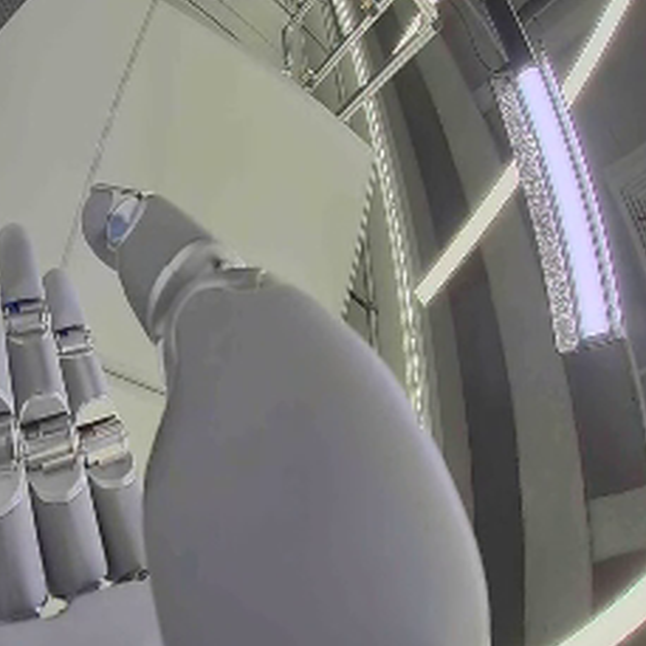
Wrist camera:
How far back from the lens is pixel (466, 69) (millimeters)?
2968
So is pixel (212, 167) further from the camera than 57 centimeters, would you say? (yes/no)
yes
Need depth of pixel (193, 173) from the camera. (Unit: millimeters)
1147
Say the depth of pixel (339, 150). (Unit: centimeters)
143.7
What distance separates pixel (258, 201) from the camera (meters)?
1.285
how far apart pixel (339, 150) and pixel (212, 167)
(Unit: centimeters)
50.7
